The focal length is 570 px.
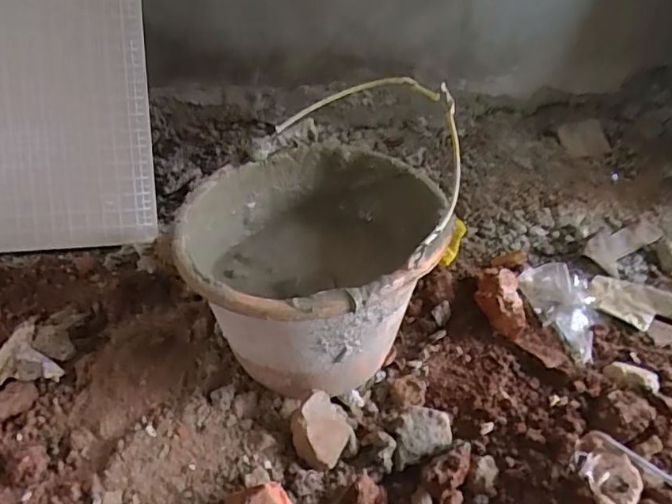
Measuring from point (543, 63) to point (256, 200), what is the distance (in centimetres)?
76.3

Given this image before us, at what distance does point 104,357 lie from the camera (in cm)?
65.0

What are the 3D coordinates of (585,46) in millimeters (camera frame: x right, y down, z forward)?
(500, -413, 1150)

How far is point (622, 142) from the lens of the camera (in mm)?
1205

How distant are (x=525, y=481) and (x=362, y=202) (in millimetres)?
351

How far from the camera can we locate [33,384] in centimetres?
63.4

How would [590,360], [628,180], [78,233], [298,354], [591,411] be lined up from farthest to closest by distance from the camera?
[628,180] > [78,233] > [590,360] > [591,411] > [298,354]

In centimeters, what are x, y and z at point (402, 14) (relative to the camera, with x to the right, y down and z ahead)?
(11.0, -39.3, 94.7)

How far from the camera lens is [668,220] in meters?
0.953

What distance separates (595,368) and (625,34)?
0.787m

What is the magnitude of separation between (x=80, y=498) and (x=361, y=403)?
0.296m

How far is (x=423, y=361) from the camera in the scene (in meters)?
0.695

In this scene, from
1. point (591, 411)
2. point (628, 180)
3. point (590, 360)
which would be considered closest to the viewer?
point (591, 411)

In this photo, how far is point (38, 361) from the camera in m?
0.641

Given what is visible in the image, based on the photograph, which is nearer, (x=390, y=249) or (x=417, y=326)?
(x=390, y=249)

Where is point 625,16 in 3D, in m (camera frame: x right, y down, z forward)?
(0.575, -0.468, 1.138)

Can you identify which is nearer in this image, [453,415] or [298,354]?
[298,354]

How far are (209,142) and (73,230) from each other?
13.13 inches

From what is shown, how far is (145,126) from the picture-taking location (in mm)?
896

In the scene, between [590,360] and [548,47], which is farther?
[548,47]

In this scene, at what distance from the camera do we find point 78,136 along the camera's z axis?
33.53 inches

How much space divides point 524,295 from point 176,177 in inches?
25.32

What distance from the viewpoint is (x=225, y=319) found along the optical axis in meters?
0.529
